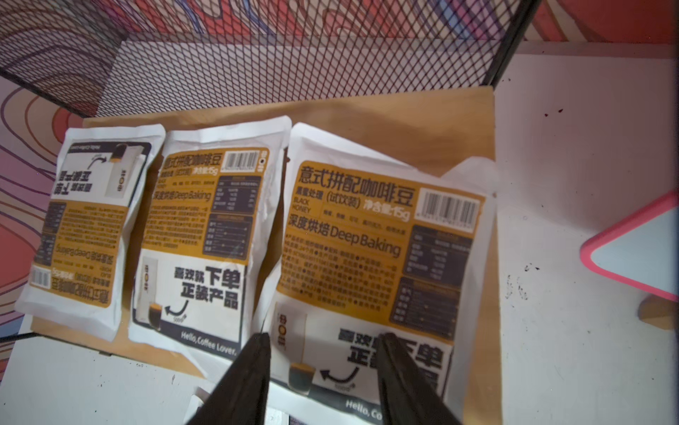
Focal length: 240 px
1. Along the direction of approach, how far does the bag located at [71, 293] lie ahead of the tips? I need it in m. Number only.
0.044
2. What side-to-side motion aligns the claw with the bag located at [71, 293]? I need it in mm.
left 157
